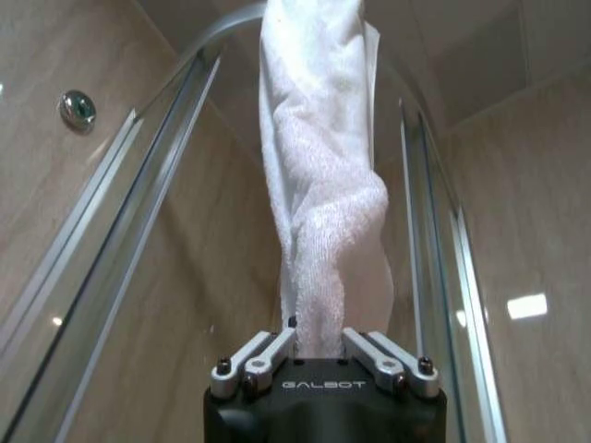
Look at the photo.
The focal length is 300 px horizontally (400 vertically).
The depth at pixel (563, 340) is 30.4 inches.
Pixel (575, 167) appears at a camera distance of 37.1 inches.
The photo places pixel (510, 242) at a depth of 37.8 inches.
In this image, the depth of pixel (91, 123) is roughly 36.6 inches.
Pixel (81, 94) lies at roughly 35.7 inches from the camera.
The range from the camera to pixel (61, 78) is 35.1 inches.
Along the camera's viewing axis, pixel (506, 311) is 34.6 inches out.
